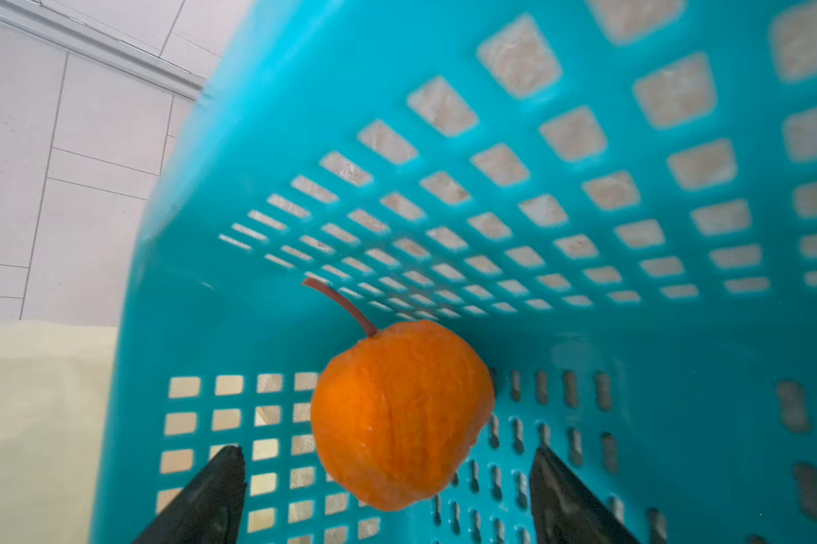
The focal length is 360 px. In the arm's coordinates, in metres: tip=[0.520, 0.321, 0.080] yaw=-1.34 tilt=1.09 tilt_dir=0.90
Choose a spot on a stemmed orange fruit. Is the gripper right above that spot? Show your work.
Stemmed orange fruit: pixel (401, 418)
Where the gripper would land: (410, 458)
Gap right in the picture: about -0.001 m
Gap up in the picture: about 0.010 m
Picture right, in the arm's axes = (cos(yaw), sin(yaw)) = (cos(-1.34), sin(-1.34)) = (0.229, -0.973)
Picture up, in the arm's axes = (-sin(yaw), cos(yaw)) = (0.973, 0.229)
Move = gap right * picture right + gap up * picture up = -0.001 * (0.229, -0.973) + 0.010 * (0.973, 0.229) = (0.010, 0.003) m
Target = tip + move = (0.520, 0.321) + (0.010, 0.003) = (0.530, 0.324) m
Length of the move = sqrt(0.010^2 + 0.003^2) = 0.010 m
Lined up (within 0.02 m)? 0.010 < 0.02, so yes
